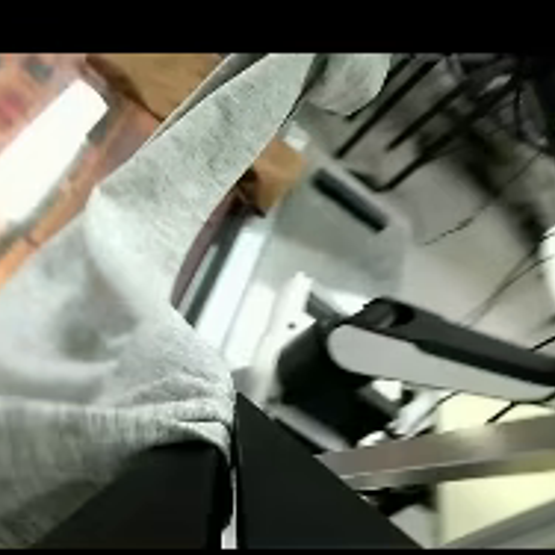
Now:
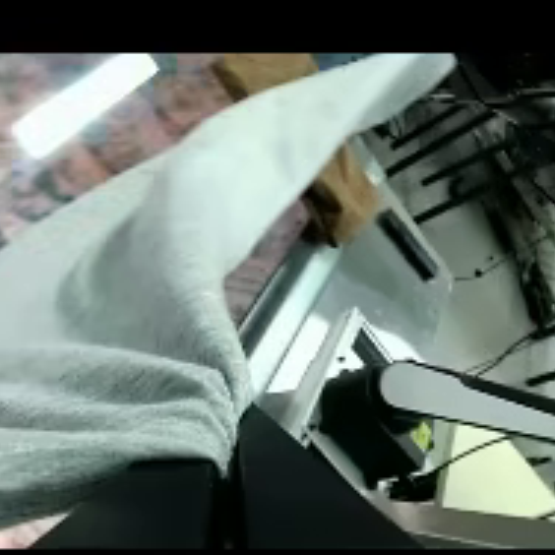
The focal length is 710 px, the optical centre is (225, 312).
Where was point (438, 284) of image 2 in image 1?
[393, 234]
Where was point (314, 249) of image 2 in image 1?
[242, 223]
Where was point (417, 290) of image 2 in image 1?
[370, 244]
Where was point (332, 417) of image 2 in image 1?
[293, 387]
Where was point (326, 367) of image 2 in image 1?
[278, 338]
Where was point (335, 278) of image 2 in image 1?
[272, 247]
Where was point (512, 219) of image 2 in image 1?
[493, 167]
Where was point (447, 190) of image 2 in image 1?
[416, 148]
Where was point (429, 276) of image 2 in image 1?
[381, 227]
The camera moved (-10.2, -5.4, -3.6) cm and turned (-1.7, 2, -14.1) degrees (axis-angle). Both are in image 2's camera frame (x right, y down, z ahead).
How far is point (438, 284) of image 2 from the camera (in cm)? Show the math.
In image 1: (393, 234)
Lens distortion: small
Without the rotation = (393, 234) rotated by (1.7, -2, 14.1) degrees = (384, 254)
Shift in x = 384 - 438 = -54 px
Pixels from centre = 384 - 225 = 159 px
Depth = (focal length * move right - pixels from centre * move ahead) / shift = (710 * (-10.2) - 159 * (-3.6)) / (-54) = (-7242 - (-572.4)) / (-54) = -6669.6 / (-54) = 123.5 cm
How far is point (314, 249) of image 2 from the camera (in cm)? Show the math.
In image 1: (242, 223)
Lens distortion: small
Without the rotation = (242, 223) rotated by (1.7, -2, 14.1) degrees = (241, 206)
Shift in x = 241 - 314 = -73 px
Pixels from centre = 241 - 225 = 16 px
Depth = (focal length * move right - pixels from centre * move ahead) / shift = (710 * (-10.2) - 16 * (-3.6)) / (-73) = (-7242 - (-57.6)) / (-73) = -7184.4 / (-73) = 98.4 cm
